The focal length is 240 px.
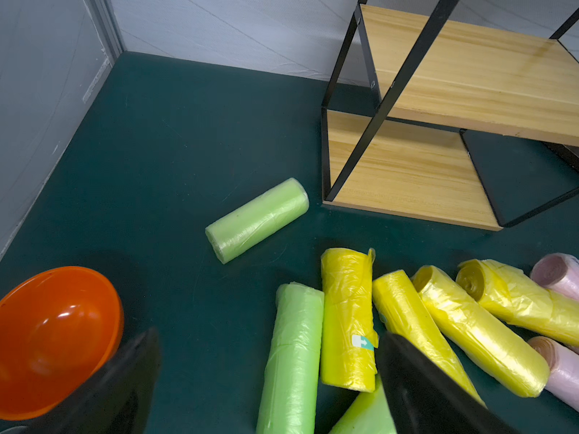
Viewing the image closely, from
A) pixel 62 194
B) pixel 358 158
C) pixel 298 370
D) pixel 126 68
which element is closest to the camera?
pixel 298 370

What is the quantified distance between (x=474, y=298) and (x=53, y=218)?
541 millimetres

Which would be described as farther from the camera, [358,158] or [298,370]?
[358,158]

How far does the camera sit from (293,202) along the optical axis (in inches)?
12.65

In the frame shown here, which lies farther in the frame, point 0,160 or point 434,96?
point 0,160

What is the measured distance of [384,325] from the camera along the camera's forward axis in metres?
0.31

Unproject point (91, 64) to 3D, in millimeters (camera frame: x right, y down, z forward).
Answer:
(-375, -269, 425)

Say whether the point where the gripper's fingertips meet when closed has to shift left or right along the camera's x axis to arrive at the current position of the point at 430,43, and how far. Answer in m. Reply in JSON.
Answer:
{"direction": "right", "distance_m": 0.111}

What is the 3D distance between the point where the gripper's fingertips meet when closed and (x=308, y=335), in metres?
0.17

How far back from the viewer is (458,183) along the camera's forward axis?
1.414ft

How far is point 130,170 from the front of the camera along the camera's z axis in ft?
1.14

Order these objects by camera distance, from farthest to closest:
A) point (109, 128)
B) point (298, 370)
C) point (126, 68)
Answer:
point (126, 68) → point (109, 128) → point (298, 370)

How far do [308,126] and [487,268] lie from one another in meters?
0.33

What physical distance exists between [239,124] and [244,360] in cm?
34.5

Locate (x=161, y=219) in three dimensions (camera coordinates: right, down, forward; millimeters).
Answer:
(-175, 3, 321)

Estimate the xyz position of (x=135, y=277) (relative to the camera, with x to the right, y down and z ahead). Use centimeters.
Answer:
(-18.5, 6.8, 28.1)

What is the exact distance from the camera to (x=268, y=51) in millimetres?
501

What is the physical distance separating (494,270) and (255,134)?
0.38 metres

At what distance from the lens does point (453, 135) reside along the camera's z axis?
1.592 ft

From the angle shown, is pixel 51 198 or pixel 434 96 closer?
pixel 434 96

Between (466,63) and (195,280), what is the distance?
15.58 inches

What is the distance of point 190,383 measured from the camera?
247mm

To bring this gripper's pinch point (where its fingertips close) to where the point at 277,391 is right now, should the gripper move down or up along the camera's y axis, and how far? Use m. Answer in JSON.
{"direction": "down", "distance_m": 0.103}

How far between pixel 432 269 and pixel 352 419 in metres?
0.18

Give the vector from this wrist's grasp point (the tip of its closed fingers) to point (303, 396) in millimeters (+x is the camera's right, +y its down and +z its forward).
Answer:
(19, 106, 132)

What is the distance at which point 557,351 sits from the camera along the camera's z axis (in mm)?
295

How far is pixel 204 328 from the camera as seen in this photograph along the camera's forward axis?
27.2cm
